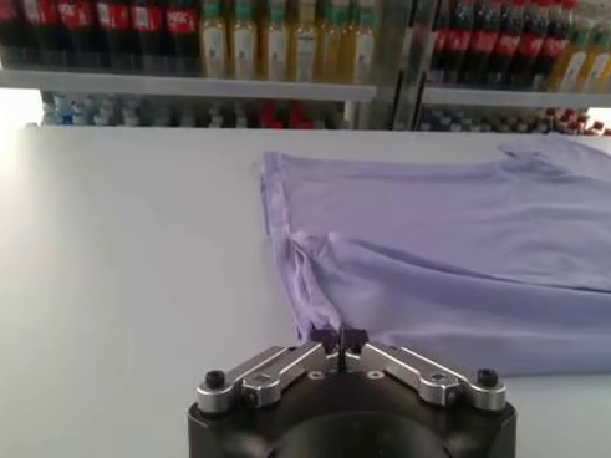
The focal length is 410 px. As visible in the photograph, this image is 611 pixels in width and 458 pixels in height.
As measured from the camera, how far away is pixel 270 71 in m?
0.998

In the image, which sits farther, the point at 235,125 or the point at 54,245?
the point at 235,125

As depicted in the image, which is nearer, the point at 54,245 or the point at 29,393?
the point at 29,393

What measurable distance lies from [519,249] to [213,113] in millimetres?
1013

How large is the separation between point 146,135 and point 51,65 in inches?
24.55

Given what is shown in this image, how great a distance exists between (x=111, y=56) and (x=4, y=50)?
0.213 metres

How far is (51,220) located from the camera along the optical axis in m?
0.330

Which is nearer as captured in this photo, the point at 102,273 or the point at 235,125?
the point at 102,273

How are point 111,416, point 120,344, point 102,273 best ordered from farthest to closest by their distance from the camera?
point 102,273 > point 120,344 > point 111,416

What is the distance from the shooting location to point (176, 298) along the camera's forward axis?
0.890ft

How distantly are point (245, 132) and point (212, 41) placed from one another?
536 millimetres

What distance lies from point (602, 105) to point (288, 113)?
0.925m

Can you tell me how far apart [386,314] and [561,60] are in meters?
1.215

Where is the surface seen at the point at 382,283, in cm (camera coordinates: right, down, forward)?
(5.4, 3.8, 28.5)

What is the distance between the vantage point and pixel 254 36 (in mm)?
957

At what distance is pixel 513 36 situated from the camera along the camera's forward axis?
105.9cm

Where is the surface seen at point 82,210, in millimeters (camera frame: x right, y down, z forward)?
(-187, -15, 346)

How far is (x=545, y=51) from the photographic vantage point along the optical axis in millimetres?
1099

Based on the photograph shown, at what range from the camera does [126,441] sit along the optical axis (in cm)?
19.1

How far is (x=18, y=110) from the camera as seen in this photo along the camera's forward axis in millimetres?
1422

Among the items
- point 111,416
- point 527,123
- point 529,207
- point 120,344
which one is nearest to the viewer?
point 111,416

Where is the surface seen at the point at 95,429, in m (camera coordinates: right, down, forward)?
(-0.100, 0.096, 0.194)

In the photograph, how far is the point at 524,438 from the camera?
0.682 feet
